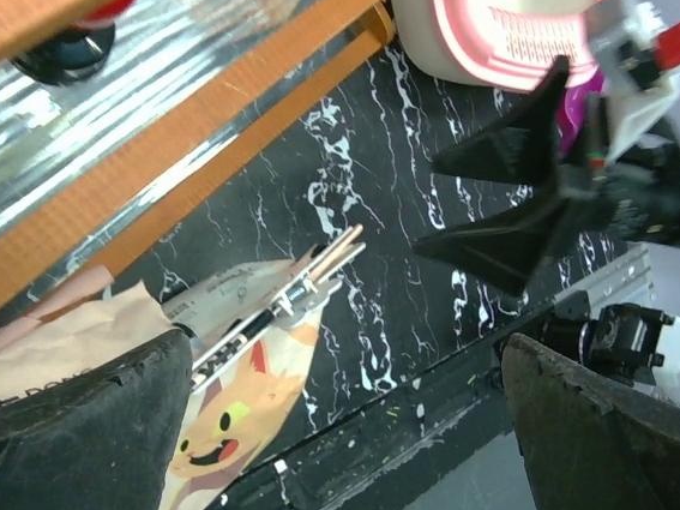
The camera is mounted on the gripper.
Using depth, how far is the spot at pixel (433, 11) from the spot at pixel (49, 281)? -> 0.369 m
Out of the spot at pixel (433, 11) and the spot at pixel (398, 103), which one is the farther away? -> the spot at pixel (398, 103)
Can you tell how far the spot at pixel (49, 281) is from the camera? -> 0.347 m
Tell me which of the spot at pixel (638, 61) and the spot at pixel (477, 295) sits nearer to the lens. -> the spot at pixel (638, 61)
